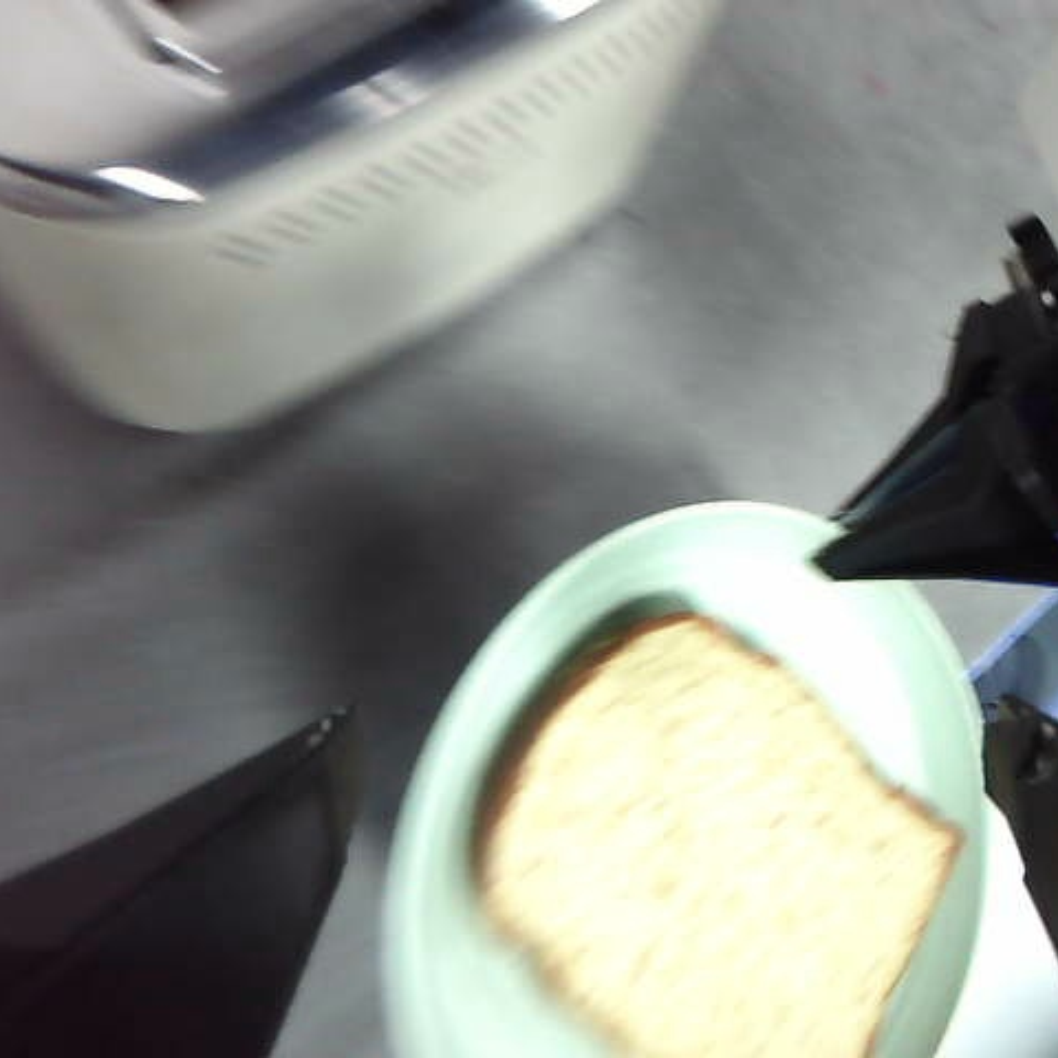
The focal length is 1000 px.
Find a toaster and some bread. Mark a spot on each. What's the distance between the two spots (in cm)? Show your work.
Toaster: pixel (230, 199), depth ≈ 22.1 cm
Bread: pixel (699, 865), depth ≈ 25.9 cm
Gap in the image plane ≈ 19.0 cm
Depth gap = 25.9 − 22.1 = 3.8 cm
Straight-line distance = √(gap in the image plane² + depth gap²) = √(19.0² + 3.8²) = 19.4 cm
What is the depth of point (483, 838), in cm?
25.0
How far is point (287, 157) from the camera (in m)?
0.222
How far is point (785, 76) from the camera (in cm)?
48.5
